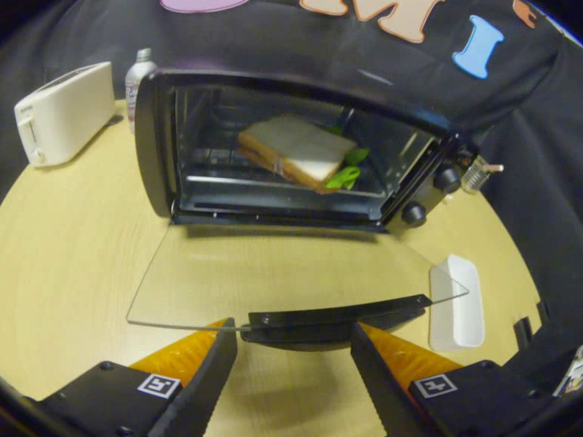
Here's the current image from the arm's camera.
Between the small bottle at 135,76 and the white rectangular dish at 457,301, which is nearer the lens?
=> the white rectangular dish
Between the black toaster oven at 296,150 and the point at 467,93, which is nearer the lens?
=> the black toaster oven at 296,150
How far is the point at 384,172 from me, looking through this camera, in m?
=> 0.294 m
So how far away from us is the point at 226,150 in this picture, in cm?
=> 30.4 cm
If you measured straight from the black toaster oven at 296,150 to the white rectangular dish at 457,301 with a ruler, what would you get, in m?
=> 0.277 m
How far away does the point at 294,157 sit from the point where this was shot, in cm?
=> 23.7 cm
